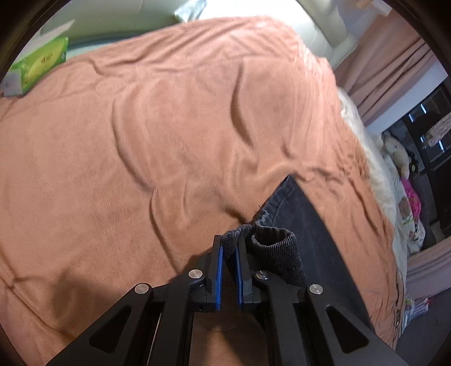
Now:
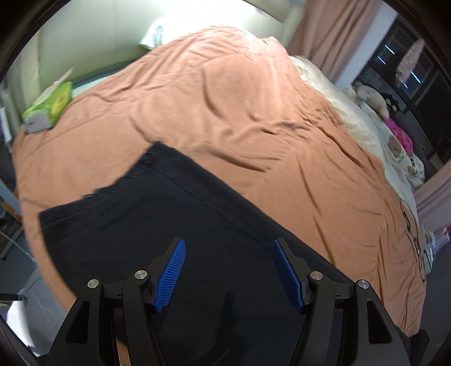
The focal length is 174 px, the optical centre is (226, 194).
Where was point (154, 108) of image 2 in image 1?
[154, 99]
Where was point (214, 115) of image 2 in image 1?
[238, 136]
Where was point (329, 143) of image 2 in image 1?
[357, 204]
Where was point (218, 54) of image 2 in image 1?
[266, 51]
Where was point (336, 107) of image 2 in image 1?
[368, 158]
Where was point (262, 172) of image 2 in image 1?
hidden
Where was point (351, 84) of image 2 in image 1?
[382, 133]
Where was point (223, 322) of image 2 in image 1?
out of view
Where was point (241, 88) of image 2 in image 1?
[284, 108]
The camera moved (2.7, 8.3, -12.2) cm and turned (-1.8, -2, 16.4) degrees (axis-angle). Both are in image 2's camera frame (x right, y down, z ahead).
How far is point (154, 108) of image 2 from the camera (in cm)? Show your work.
In image 1: (154, 99)
Lens distortion: too large to triangulate
Depth by eye ≈ 34.2 cm
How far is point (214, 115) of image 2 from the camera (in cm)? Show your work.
In image 1: (238, 136)
Lens distortion: too large to triangulate
Depth by eye ≈ 38.6 cm
